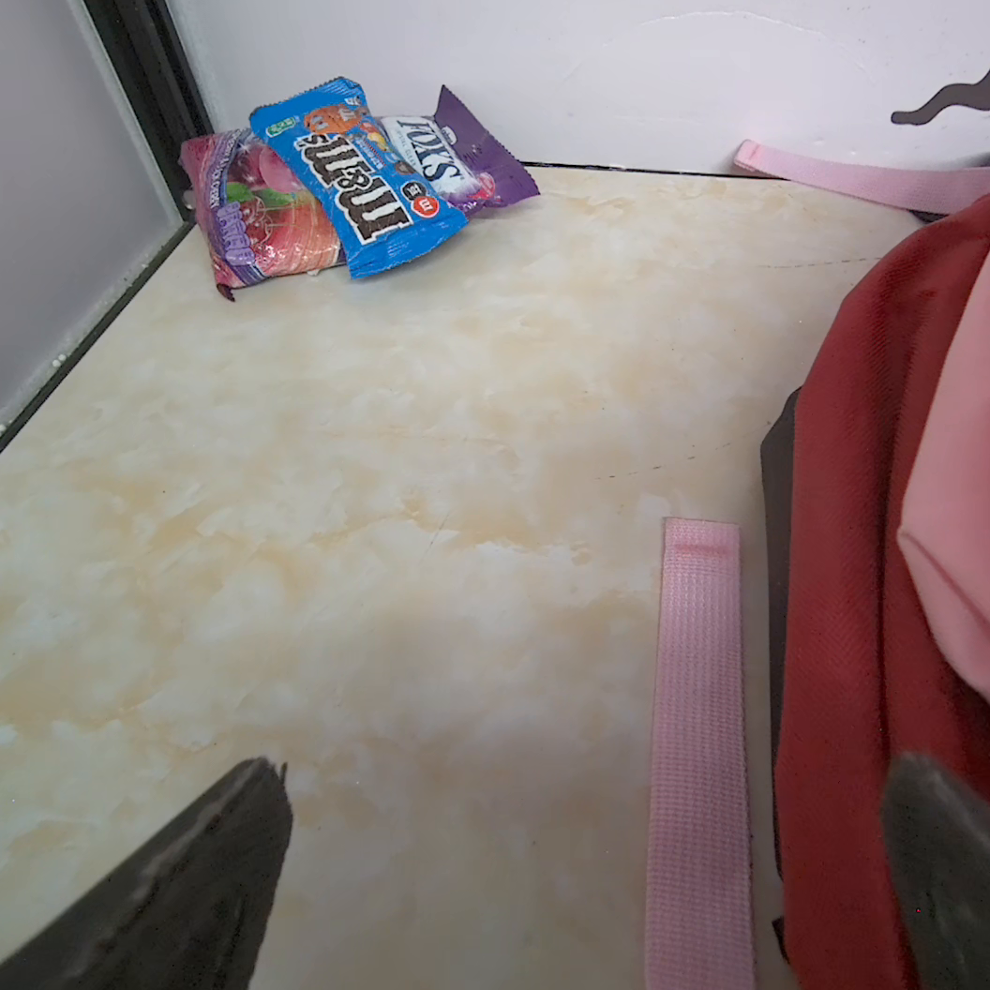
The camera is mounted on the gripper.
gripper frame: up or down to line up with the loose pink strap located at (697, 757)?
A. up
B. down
B. down

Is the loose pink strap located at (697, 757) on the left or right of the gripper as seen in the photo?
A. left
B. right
B. right

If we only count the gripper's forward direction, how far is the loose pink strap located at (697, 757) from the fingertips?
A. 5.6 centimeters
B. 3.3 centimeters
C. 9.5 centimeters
A. 5.6 centimeters

